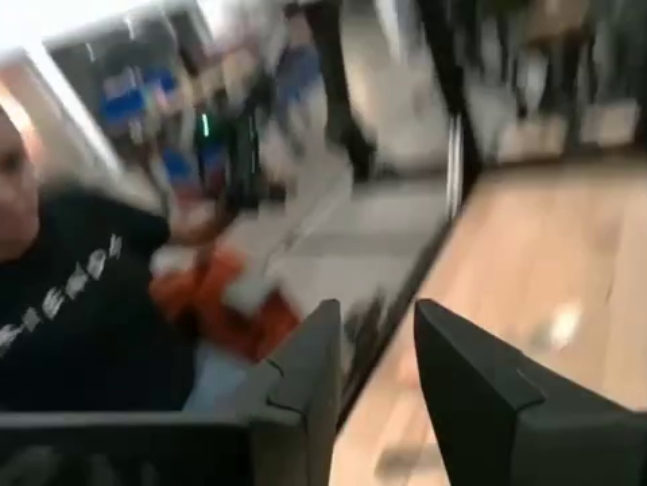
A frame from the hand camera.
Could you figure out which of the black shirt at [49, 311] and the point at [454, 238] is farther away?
The point at [454, 238], it's more distant.
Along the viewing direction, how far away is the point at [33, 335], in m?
The depth is 0.554 m.
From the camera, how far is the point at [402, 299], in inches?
Approximately 23.8 in.
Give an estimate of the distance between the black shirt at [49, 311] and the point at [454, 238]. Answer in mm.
It's about 578 mm.
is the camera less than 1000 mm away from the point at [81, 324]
yes
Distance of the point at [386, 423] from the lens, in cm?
The point at [386, 423] sits about 43.6 cm away.
